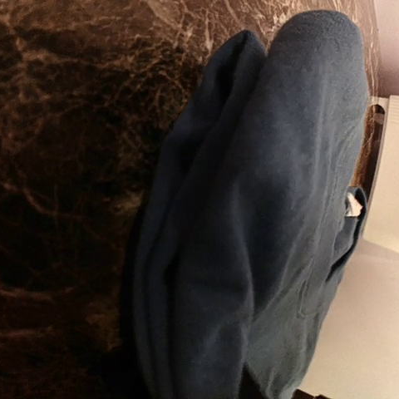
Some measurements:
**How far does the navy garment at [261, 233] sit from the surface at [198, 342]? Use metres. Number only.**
0.031

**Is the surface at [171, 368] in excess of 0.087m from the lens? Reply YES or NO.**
NO.

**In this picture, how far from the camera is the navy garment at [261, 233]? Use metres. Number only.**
0.070

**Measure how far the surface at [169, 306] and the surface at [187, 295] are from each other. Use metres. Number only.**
0.006

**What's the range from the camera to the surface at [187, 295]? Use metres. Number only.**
0.065

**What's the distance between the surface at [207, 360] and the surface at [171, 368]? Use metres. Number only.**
0.009

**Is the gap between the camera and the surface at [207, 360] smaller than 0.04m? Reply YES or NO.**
NO.

